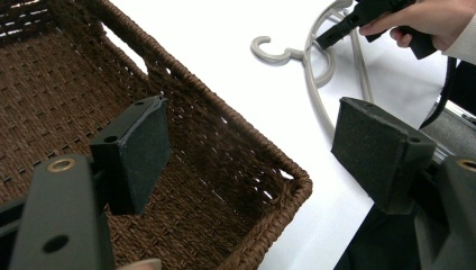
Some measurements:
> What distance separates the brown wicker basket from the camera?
225 millimetres
